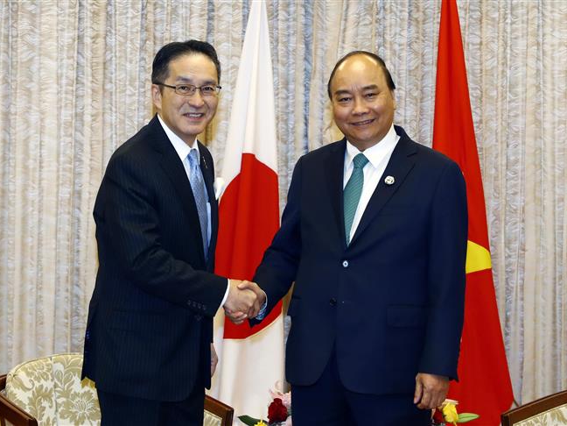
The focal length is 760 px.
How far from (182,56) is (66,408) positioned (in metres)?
1.72

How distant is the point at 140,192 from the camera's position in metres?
2.50

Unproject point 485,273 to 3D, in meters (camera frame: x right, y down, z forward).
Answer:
(1.10, 0.33, 4.16)

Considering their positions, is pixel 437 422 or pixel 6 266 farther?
pixel 6 266

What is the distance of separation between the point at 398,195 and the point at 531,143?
2234mm

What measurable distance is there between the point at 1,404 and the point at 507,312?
298cm

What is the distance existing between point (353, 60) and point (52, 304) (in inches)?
93.7

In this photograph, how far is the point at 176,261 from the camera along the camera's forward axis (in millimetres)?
2540

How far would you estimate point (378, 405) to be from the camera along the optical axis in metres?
2.59

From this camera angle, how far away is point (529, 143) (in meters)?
4.59

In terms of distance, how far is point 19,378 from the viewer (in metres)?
3.19

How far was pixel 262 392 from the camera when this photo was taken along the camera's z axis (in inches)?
161

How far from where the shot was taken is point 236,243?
13.5ft

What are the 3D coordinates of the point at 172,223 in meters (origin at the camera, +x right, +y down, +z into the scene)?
(-0.37, 0.04, 2.56)

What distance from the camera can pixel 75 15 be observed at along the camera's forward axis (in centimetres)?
427

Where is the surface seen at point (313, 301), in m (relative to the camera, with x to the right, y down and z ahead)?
(0.11, 0.31, 2.72)

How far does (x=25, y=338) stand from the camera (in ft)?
14.1

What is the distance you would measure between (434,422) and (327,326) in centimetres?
68

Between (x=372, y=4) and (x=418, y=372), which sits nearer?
(x=418, y=372)

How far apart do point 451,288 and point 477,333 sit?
5.49 ft

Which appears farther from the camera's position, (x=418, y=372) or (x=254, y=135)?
(x=254, y=135)
